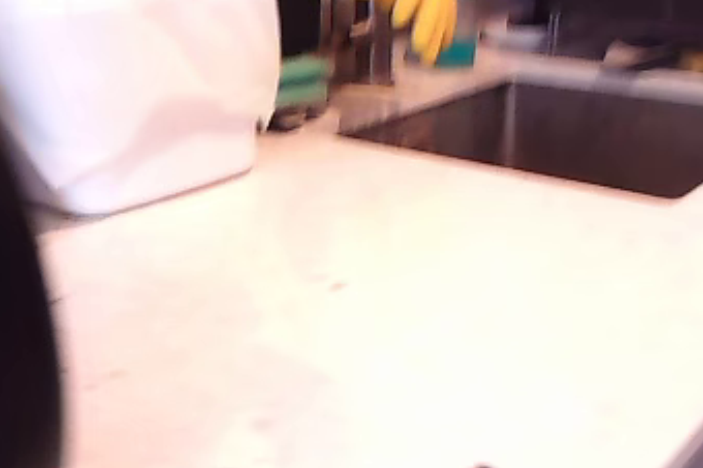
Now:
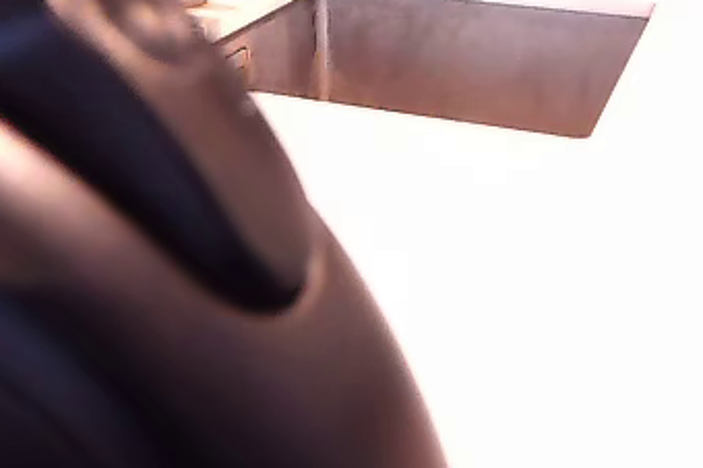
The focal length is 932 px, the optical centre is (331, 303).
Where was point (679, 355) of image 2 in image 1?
[639, 362]
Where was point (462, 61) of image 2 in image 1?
[631, 152]
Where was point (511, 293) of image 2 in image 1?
[525, 307]
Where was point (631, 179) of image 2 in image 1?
[688, 239]
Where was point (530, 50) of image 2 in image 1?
[696, 145]
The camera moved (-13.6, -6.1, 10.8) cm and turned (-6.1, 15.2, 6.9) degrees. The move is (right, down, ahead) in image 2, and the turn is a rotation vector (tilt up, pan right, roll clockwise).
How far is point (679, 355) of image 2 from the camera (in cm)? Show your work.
Same point in image 1: (639, 362)
Lens distortion: small
With the camera's turn undone = (639, 362) rotated by (6.1, -15.2, -6.9) degrees = (380, 241)
Parallax in x = 380 - 679 = -299 px
Pixels from centre = 380 - 331 = 49 px
Depth = (focal length * move right - pixels from centre * move ahead) / parallax = (932 * (-13.6) - 49 * 10.8) / (-299) = (-12675.2 - 529.2) / (-299) = -13204.4 / (-299) = 44.2 cm
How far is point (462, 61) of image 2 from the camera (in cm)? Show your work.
Same point in image 1: (631, 152)
Lens distortion: small
With the camera's turn undone = (631, 152) rotated by (6.1, -15.2, -6.9) degrees = (353, 37)
Parallax in x = 353 - 462 = -109 px
Pixels from centre = 353 - 331 = 22 px
Depth = (focal length * move right - pixels from centre * move ahead) / parallax = (932 * (-13.6) - 22 * 10.8) / (-109) = (-12675.2 - 237.6) / (-109) = -12912.8 / (-109) = 118.5 cm
